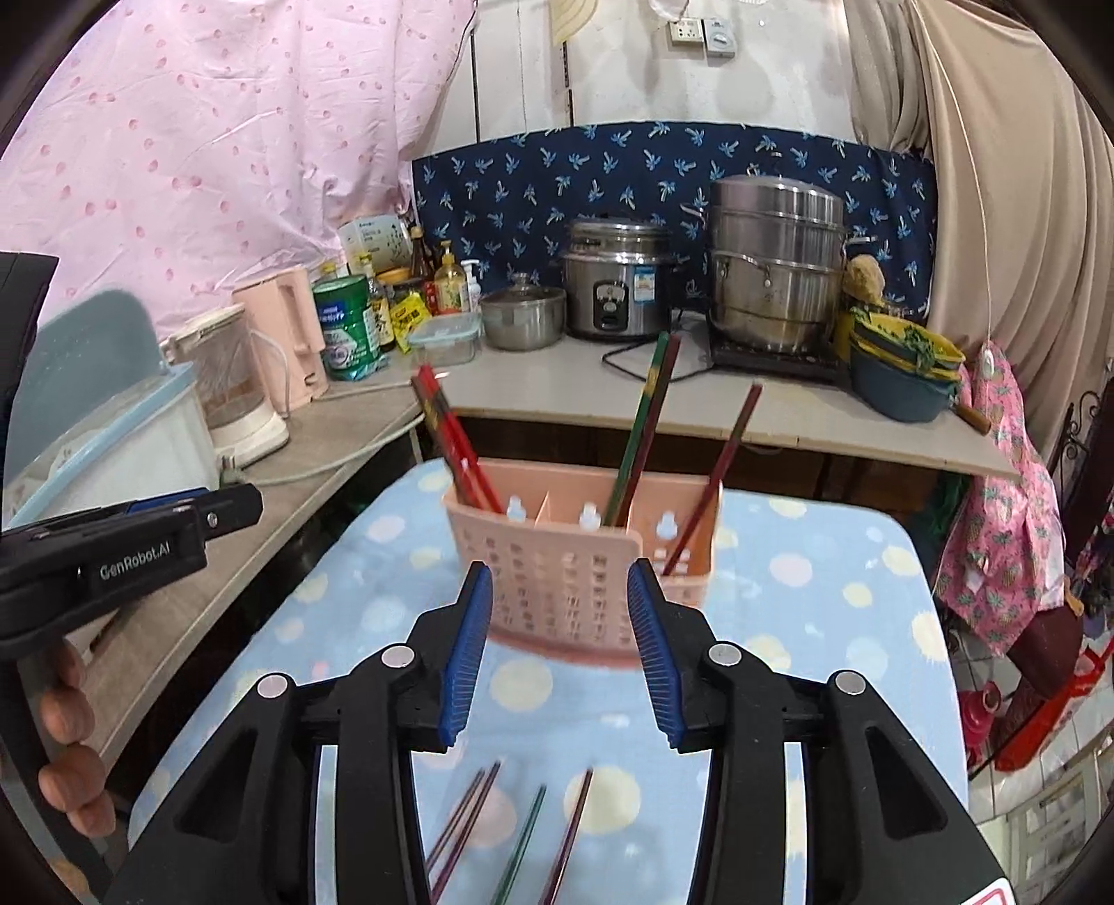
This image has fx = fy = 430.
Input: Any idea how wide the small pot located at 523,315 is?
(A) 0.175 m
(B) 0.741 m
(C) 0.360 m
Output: A
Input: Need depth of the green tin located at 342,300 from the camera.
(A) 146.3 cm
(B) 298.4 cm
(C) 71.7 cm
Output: C
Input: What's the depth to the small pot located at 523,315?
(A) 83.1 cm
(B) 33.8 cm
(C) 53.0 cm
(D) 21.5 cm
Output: A
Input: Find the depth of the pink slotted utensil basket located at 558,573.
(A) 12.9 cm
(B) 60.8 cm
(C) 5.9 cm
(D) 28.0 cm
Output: D
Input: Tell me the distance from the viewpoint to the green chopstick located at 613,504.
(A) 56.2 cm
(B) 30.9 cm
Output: B
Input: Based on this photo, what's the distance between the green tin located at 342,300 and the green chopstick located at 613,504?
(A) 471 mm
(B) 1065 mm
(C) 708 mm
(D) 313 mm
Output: C
